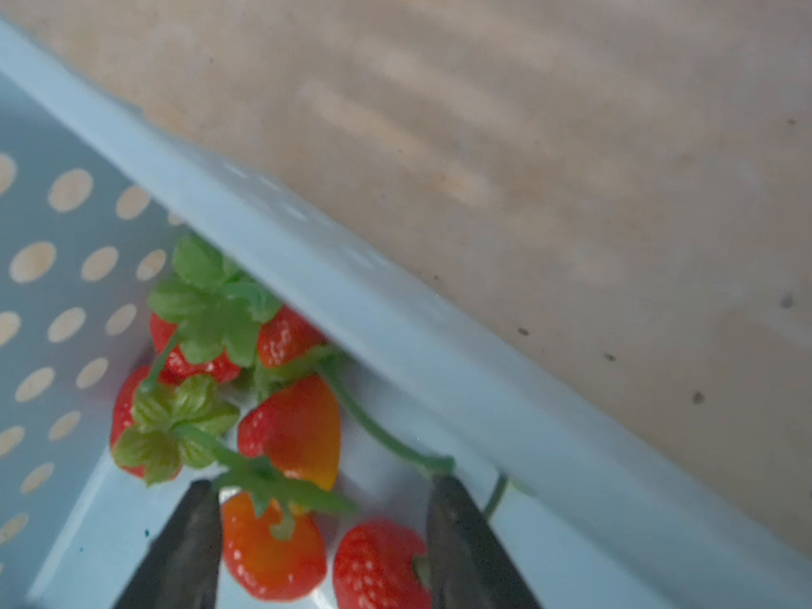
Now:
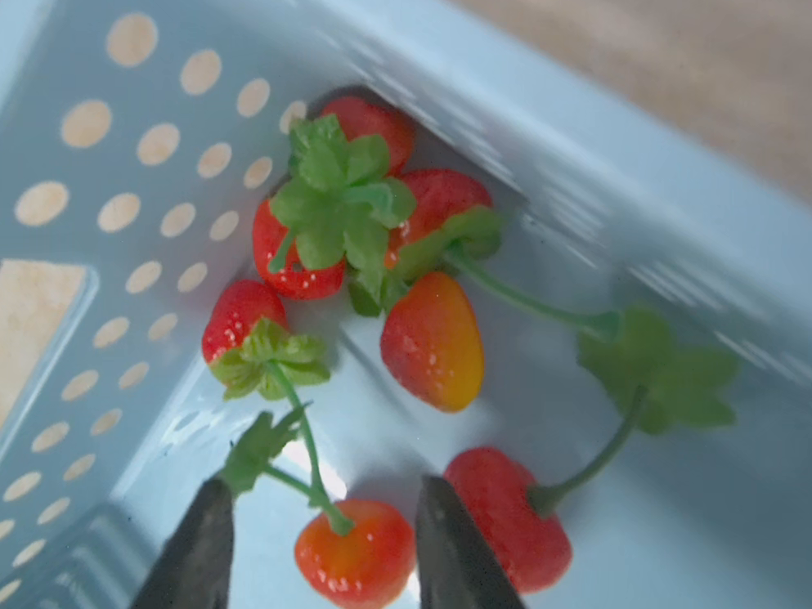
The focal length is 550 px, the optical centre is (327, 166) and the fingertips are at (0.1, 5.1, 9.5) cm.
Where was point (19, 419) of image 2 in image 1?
out of view
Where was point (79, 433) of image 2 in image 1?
out of view
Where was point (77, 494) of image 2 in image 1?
out of view
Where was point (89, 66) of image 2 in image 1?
out of view
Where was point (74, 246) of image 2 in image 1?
out of view
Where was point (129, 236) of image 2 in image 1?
[12, 350]
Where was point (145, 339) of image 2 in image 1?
[45, 441]
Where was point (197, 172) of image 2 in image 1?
[82, 278]
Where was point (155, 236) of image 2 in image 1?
[43, 344]
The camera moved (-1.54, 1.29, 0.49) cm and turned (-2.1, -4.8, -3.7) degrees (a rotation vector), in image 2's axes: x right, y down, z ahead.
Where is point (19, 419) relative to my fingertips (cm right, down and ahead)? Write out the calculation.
In image 1: out of view, so can't triangulate
Estimated depth ≈ 11.5 cm
Right of the camera ≈ -6.5 cm
Down from the camera ≈ 4.9 cm
From the fingertips = (right, down, depth) − fingertips = (-6.5, 4.9, 11.5) − (0.1, 5.1, 9.5) = (-6.6, -0.2, 2.0) cm
Between the fingers? no
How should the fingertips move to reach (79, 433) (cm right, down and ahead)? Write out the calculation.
In image 1: out of view, so can't triangulate
Estimated depth ≈ 13.2 cm
Right of the camera ≈ -6.0 cm
Down from the camera ≈ 6.0 cm
From the fingertips = (right, down, depth) − fingertips = (-6.0, 6.0, 13.2) − (0.1, 5.1, 9.5) = (-6.1, 0.9, 3.7) cm
Between the fingers? no
